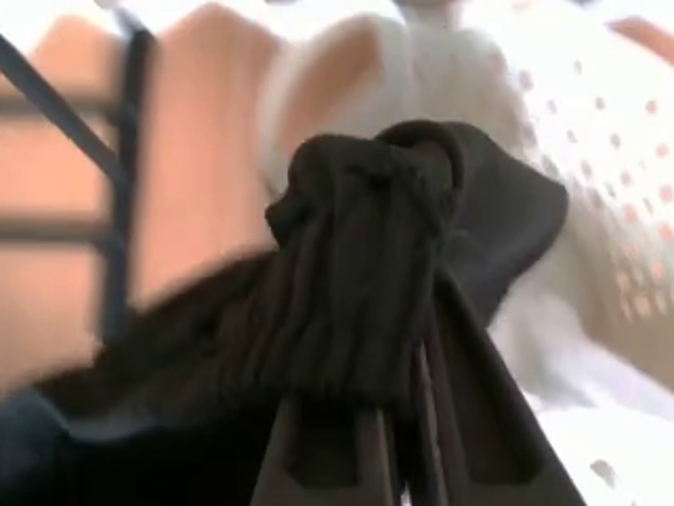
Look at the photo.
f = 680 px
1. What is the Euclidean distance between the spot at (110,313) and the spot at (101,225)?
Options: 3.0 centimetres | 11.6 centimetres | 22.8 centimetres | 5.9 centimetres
11.6 centimetres
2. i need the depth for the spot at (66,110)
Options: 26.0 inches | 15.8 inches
26.0 inches
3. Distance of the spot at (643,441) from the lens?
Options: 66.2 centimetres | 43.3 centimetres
43.3 centimetres
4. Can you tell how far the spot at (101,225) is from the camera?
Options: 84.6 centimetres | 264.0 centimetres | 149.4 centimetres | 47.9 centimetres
84.6 centimetres
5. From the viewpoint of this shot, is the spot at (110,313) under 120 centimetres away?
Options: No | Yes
Yes
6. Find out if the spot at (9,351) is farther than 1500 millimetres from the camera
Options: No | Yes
No
